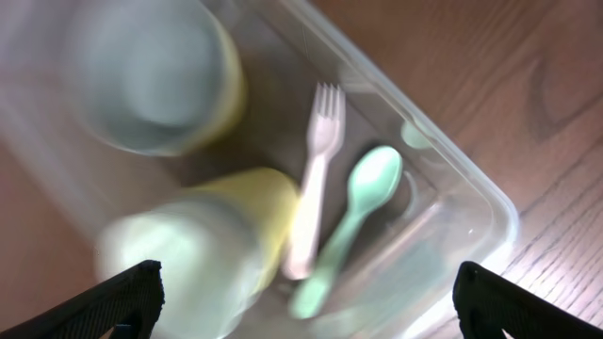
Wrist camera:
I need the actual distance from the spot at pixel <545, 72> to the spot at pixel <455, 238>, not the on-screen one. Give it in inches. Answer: 5.6in
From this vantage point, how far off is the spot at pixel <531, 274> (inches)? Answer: 9.2in
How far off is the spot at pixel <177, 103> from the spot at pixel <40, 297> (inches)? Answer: 10.2in
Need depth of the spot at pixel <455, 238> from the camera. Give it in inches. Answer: 9.6in
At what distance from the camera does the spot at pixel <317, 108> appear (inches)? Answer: 10.1in
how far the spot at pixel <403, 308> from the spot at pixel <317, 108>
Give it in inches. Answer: 7.1in
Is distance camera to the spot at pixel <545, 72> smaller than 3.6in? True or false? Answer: false
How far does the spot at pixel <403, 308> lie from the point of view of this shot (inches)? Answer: 9.9in
